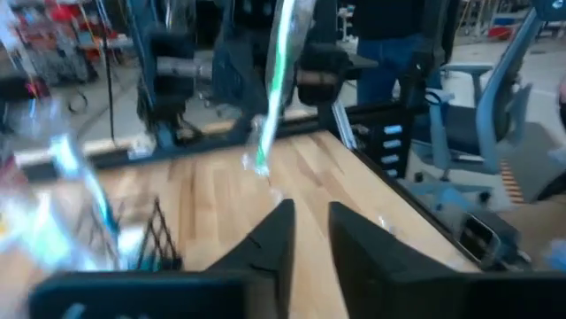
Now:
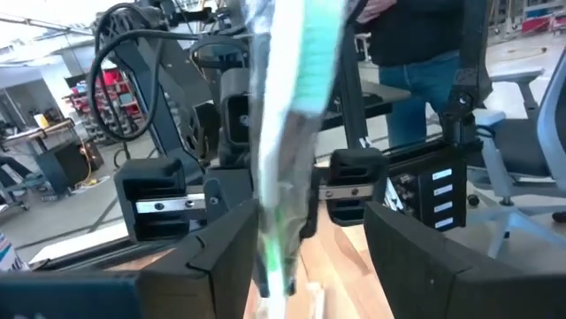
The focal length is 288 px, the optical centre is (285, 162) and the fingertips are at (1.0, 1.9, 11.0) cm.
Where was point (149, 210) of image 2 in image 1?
[167, 71]
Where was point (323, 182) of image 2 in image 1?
[300, 67]
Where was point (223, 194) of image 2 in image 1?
[230, 59]
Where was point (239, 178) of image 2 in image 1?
[243, 47]
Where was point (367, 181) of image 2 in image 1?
[331, 71]
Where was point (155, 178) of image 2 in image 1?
[176, 39]
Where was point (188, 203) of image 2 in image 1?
[198, 67]
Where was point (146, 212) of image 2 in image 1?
[164, 72]
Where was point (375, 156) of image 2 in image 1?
[338, 52]
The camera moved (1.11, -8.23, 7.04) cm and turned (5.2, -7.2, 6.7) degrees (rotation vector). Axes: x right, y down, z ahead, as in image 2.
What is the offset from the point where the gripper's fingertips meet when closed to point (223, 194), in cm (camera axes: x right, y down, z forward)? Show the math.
Same point in image 1: (230, 59)
Lens distortion: small
Without the rotation = (230, 59) rotated by (-5.2, 7.2, -6.7) degrees = (258, 94)
Disparity in y = 94 - 194 = -100 px
Pixels from centre = 94 - 162 = -68 px
Depth = (focal length · move down - pixels from centre · move ahead) / disparity = (288 · (-8.23) - (-68) · 7.04) / (-100) = (-2370.24 - (-478.72)) / (-100) = -1891.52 / (-100) = 18.9 cm
Right of the camera = (x - centre x) · depth / focal length = (223 - 285) · 18.9 / 288 = -4.1 cm
Down from the camera = (y - centre y) · depth / focal length = (194 - 162) · 18.9 / 288 = 2.1 cm
Offset = (right, down, depth) - fingertips = (-4.1, 2.1, 18.9) - (1.0, 1.9, 11.0) = (-5.1, 0.2, 7.9) cm
Between the fingers? no
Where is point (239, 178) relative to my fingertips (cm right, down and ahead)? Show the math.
Same point in image 1: (243, 47)
Lens distortion: small
Without the rotation = (243, 47) rotated by (-5.2, 7.2, -6.7) degrees = (269, 81)
Disparity in y = 81 - 178 = -97 px
Pixels from centre = 81 - 162 = -81 px
Depth = (focal length · move down - pixels from centre · move ahead) / disparity = (288 · (-8.23) - (-81) · 7.04) / (-97) = (-2370.24 - (-570.24)) / (-97) = -1800 / (-97) = 18.6 cm
Right of the camera = (x - centre x) · depth / focal length = (239 - 285) · 18.6 / 288 = -3.0 cm
Down from the camera = (y - centre y) · depth / focal length = (178 - 162) · 18.6 / 288 = 1.0 cm
Offset = (right, down, depth) - fingertips = (-3.0, 1.0, 18.6) - (1.0, 1.9, 11.0) = (-4.0, -0.9, 7.6) cm
Between the fingers? no
